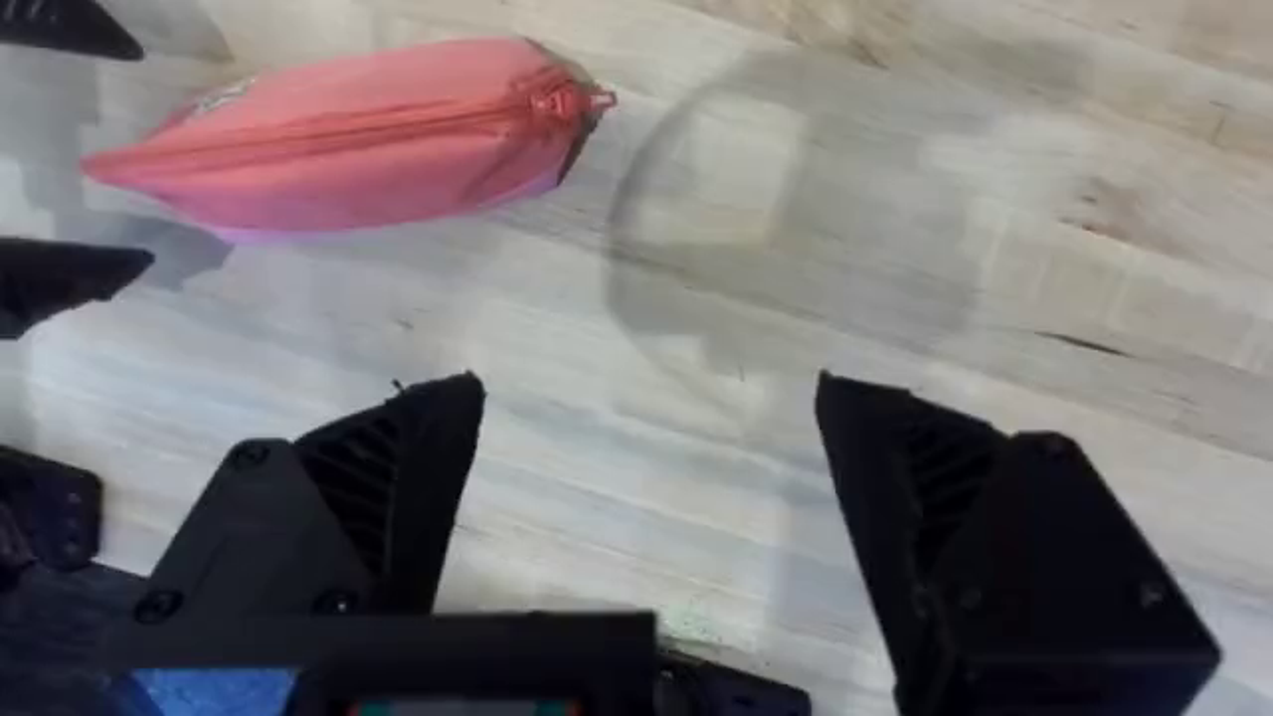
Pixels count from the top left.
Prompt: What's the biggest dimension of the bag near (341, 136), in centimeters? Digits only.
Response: 23.9

